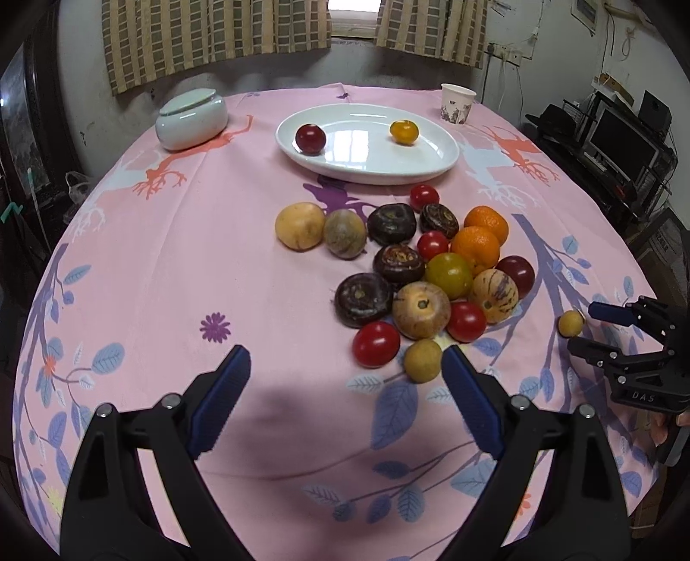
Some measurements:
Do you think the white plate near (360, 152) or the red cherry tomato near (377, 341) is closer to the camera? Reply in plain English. The nearer one is the red cherry tomato.
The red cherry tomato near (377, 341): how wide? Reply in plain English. Around 3.2 cm across.
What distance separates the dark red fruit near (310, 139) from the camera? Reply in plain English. That's 30.2 cm.
